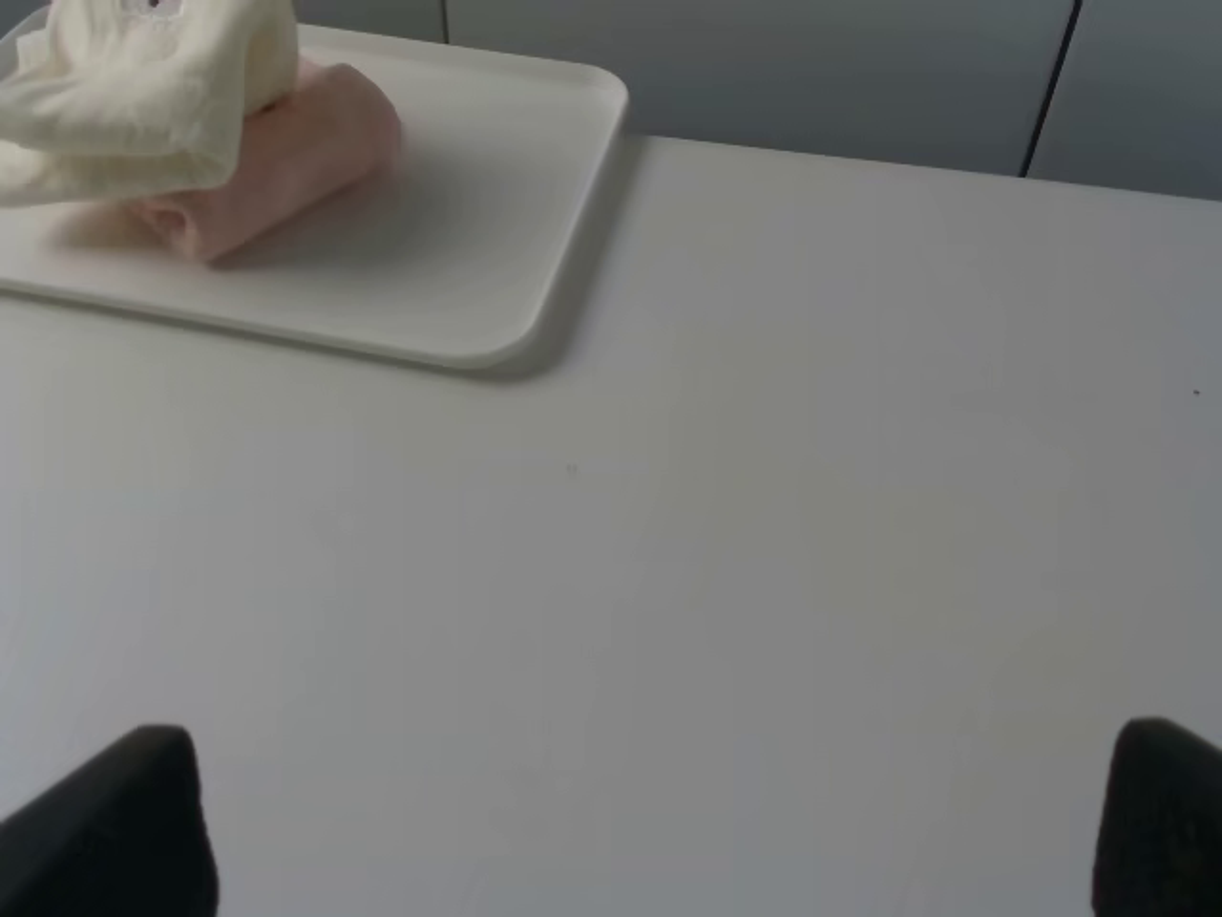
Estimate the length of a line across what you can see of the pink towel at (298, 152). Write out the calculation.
True size ≈ 13.3 cm
Edges: (180, 251), (377, 87)
Apparent size = √((377 - 180)² + (251 - 87)²) = 256 px
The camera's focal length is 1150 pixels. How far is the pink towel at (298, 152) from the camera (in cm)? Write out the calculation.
Distance = focal length · true size / apparent size = 1150 · 13.3 / 256 = 59.7 cm
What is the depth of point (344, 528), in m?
0.470
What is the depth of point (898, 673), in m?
0.432
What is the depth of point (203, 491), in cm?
48.1
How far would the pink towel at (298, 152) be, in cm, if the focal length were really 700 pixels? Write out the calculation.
Distance = focal length · true size / apparent size = 700 · 13.3 / 256 = 36.4 cm
